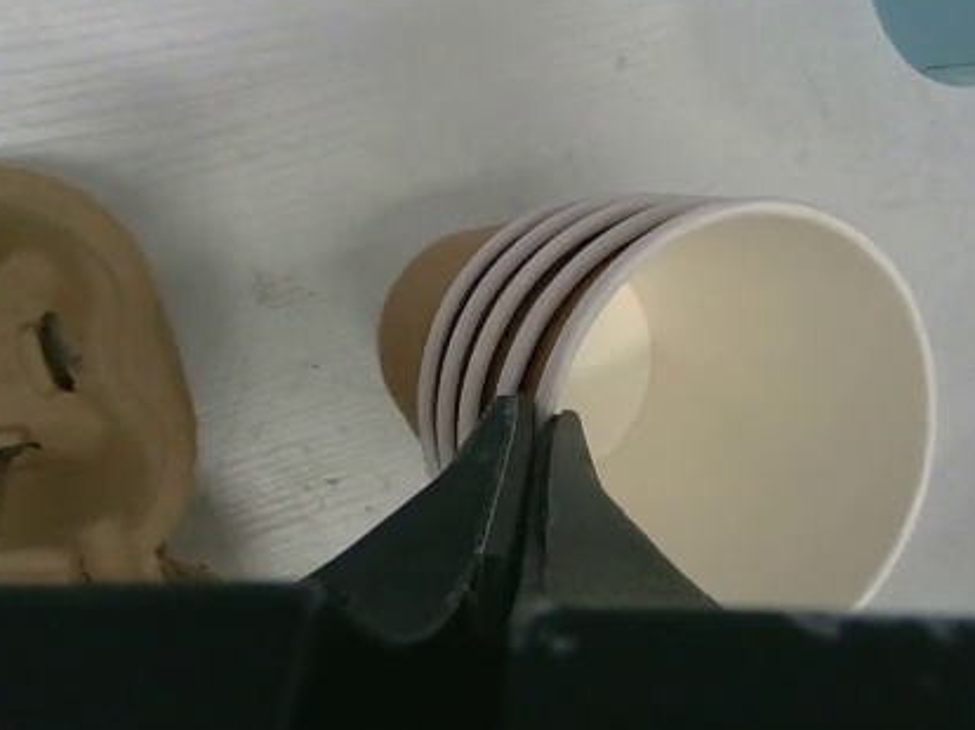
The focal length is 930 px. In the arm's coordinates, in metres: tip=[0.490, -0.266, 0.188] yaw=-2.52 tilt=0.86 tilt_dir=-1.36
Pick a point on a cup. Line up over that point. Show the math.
Cup: at (731, 344)
Where the gripper would land: (342, 315)
Offset right in the picture ≈ 0.065 m
Offset up in the picture ≈ 0.004 m
Picture right, in the arm's axes = (cos(yaw), sin(yaw)) = (cos(-2.52), sin(-2.52)) = (-0.813, -0.582)
Picture up, in the arm's axes = (-sin(yaw), cos(yaw)) = (0.582, -0.813)
Move = offset right × picture right + offset up × picture up = 0.065 × (-0.813, -0.582) + 0.004 × (0.582, -0.813) = (-0.051, -0.041) m
Goal = tip + move = (0.490, -0.266) + (-0.051, -0.041) = (0.439, -0.307) m
Distance to move = √((-0.051)² + (-0.041)²) = 0.065 m
Lined up before moving (within 0.02 m)? 0.065 ≥ 0.02, so no
